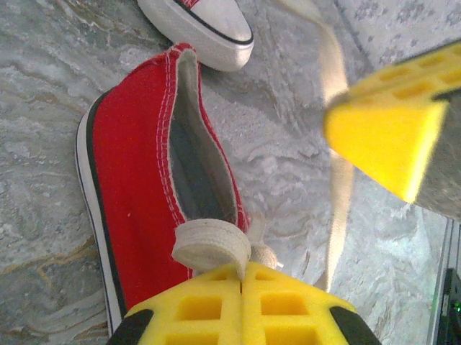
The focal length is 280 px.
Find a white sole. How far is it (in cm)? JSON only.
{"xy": [221, 54], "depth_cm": 21.7}
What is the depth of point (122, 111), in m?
0.130
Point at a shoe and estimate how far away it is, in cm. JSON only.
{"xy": [153, 165], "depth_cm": 12.1}
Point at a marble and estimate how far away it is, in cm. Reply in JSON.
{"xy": [68, 49], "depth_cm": 17.1}
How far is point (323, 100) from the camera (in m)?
0.383
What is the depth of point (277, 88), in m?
0.316
